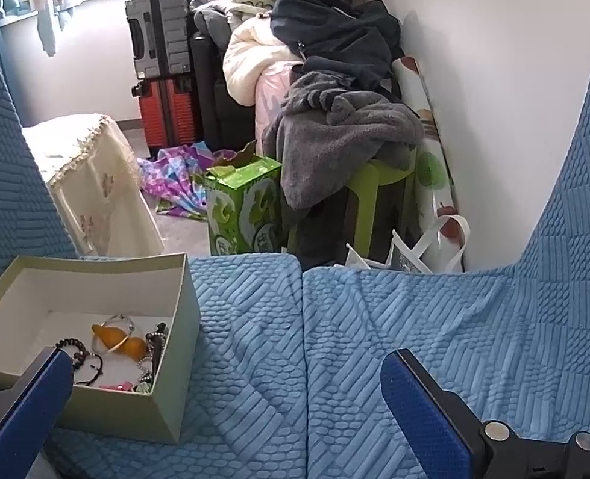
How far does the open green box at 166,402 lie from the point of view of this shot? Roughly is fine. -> 11 inches
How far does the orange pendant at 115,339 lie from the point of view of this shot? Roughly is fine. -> 16 inches
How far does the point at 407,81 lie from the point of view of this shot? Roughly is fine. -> 37 inches
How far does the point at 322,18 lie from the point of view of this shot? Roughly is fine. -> 37 inches
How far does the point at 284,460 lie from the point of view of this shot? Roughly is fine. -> 12 inches
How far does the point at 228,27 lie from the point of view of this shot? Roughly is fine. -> 51 inches
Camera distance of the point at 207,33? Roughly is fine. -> 52 inches
